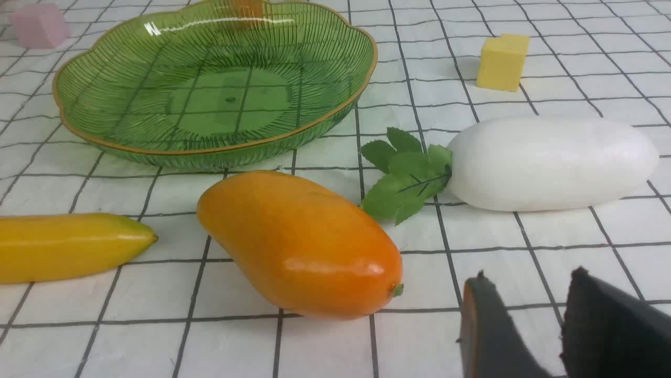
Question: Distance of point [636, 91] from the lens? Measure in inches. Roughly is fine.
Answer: 16 inches

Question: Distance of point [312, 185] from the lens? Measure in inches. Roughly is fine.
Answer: 10 inches

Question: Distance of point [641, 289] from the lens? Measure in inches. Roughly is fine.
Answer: 10 inches

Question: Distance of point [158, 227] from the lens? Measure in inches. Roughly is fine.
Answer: 12 inches

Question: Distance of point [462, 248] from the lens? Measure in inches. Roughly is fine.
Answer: 11 inches

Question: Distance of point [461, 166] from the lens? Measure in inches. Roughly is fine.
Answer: 11 inches

